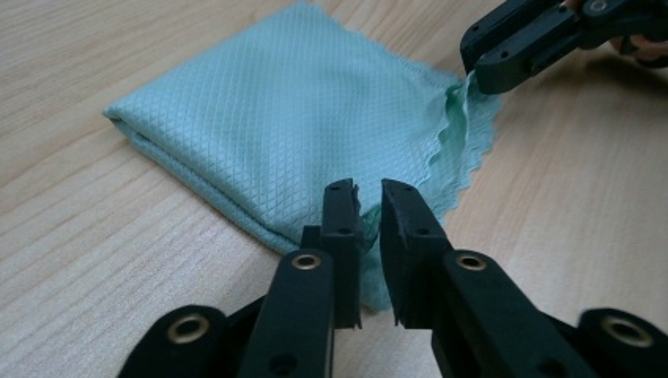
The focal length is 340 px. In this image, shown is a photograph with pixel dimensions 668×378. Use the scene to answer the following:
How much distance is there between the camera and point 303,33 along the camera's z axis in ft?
0.587

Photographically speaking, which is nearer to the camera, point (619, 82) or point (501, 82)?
point (501, 82)

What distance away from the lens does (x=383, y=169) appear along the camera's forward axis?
13.0 centimetres

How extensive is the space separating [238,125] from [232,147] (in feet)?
0.037

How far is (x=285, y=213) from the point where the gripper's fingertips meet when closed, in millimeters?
26

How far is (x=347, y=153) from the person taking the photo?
13.6cm

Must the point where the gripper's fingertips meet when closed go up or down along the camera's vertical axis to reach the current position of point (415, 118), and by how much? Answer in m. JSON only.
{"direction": "up", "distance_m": 0.041}

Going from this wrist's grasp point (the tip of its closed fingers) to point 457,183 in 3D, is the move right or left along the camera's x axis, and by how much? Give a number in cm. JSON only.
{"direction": "right", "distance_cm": 4.4}

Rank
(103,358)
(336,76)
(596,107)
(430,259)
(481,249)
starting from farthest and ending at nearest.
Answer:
(596,107)
(336,76)
(481,249)
(103,358)
(430,259)

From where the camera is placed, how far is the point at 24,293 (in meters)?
0.100

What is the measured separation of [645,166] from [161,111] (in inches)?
9.16

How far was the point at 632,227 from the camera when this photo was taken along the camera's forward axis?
0.153 meters

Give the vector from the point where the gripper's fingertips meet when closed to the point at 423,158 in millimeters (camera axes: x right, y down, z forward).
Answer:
(27, -20, 26)

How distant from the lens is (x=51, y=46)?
15.4cm

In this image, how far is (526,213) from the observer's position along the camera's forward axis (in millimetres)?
148

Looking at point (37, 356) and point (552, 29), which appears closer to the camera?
point (37, 356)

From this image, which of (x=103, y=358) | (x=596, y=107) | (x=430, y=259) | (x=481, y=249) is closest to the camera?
(x=430, y=259)

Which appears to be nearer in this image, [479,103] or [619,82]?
[479,103]

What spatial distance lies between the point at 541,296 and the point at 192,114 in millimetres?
148

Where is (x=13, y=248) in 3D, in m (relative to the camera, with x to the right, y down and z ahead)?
(-0.100, 0.018, 0.106)

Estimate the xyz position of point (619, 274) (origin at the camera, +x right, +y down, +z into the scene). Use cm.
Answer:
(11.7, 3.5, 13.9)

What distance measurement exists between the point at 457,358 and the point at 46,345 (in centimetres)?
10.8

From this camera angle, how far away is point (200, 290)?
0.109m

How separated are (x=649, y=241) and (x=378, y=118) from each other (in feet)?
0.433

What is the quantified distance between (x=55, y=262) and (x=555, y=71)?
0.872 feet

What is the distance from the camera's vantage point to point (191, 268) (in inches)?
4.41

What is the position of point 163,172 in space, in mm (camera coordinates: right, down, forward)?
(-65, -6, 129)
